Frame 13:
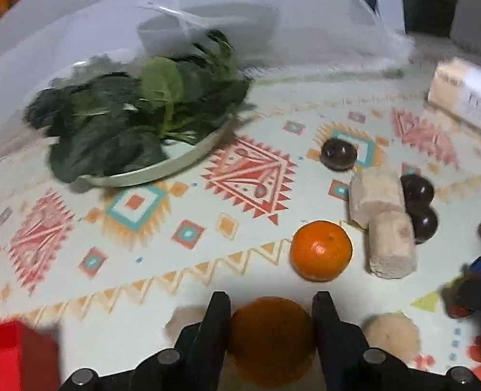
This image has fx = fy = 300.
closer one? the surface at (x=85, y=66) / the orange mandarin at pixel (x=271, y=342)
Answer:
the orange mandarin at pixel (x=271, y=342)
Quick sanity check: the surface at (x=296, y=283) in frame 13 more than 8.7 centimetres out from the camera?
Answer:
yes
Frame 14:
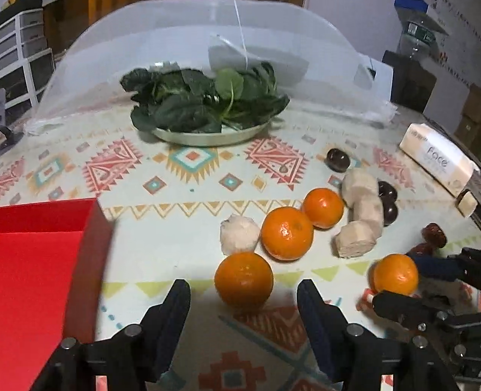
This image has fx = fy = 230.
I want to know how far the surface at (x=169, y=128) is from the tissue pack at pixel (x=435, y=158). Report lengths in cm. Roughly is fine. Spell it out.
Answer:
thirty-nine centimetres
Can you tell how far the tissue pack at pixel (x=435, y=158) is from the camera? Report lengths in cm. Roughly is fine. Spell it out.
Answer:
twenty-seven centimetres
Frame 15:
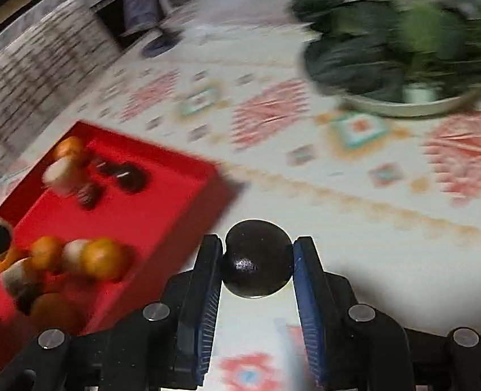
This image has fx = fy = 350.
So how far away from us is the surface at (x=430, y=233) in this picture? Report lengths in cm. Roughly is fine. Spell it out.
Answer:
nineteen centimetres
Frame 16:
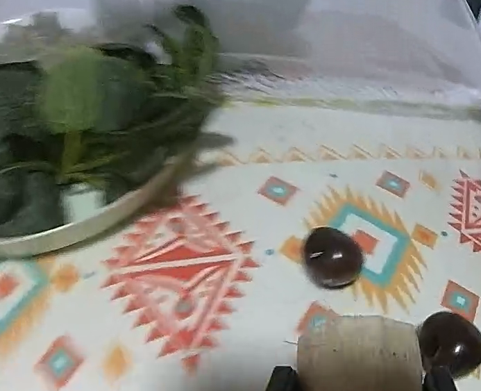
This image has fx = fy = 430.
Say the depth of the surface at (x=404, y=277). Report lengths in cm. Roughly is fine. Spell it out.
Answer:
nineteen centimetres
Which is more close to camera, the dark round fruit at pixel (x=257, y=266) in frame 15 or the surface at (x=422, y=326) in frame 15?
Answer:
the dark round fruit at pixel (x=257, y=266) in frame 15
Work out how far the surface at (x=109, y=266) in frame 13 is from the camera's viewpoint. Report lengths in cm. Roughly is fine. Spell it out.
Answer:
eighteen centimetres
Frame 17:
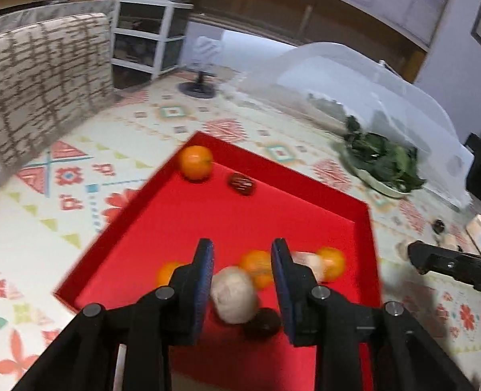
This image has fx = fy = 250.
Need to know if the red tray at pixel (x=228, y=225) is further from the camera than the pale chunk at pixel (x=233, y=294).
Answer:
yes
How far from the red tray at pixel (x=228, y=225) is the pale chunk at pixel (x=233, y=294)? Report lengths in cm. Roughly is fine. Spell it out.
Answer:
ten centimetres
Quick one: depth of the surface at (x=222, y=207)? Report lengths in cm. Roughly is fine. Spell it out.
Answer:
twenty-five centimetres
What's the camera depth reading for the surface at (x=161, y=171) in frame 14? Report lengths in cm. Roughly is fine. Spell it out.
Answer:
twenty-two centimetres
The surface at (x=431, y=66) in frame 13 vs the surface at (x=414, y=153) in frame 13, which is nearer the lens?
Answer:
the surface at (x=414, y=153) in frame 13
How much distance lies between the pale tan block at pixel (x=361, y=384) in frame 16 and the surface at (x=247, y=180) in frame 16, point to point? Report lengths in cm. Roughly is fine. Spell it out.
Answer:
fifteen centimetres
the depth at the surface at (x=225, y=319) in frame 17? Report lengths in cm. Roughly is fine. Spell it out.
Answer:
fourteen centimetres
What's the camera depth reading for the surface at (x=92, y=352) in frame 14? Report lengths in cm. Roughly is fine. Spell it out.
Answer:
six centimetres
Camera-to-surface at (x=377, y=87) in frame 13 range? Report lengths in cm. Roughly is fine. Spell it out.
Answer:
thirty-three centimetres
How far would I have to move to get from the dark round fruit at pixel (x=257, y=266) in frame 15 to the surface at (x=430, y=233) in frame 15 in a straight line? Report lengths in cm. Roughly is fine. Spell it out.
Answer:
fourteen centimetres
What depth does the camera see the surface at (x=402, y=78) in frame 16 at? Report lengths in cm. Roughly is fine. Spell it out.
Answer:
thirty-one centimetres
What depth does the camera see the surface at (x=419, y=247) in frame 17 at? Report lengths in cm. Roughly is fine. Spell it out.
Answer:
seventeen centimetres
